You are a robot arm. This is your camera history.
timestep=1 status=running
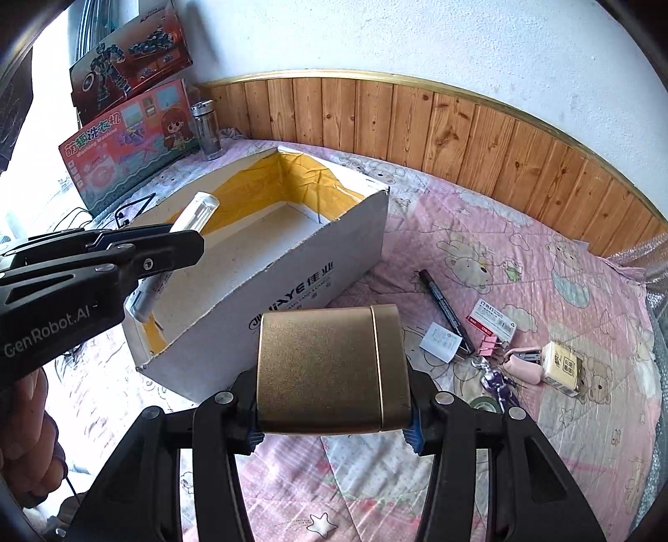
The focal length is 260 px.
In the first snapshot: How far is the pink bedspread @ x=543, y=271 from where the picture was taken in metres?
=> around 0.358 meters
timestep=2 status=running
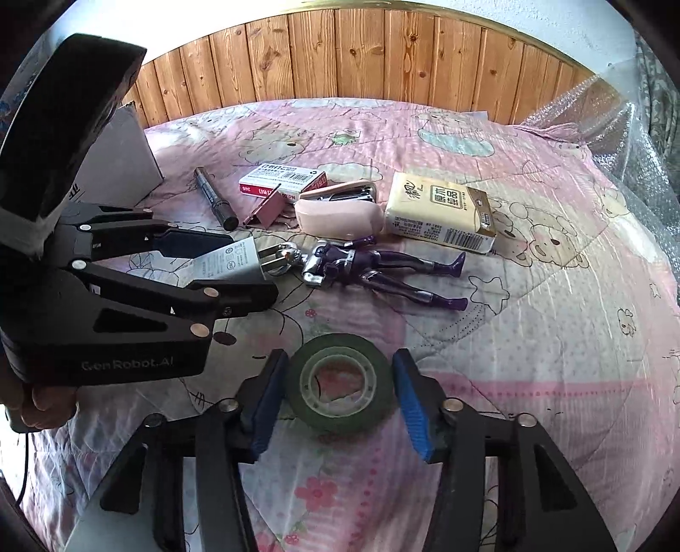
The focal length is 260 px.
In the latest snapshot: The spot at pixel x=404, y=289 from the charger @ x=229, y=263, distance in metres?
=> around 0.100 meters
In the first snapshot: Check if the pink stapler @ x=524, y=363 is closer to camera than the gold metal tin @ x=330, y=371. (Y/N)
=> N
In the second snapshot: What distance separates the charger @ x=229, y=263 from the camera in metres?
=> around 0.140 meters
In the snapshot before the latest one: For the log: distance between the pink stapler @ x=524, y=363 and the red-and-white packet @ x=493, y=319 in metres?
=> around 0.073 meters
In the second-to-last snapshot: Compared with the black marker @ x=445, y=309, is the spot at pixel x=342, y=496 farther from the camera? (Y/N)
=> N
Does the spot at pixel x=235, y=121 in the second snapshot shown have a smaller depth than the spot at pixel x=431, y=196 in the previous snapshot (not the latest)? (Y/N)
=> Y
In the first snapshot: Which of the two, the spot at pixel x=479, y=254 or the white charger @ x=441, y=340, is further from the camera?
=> the spot at pixel x=479, y=254
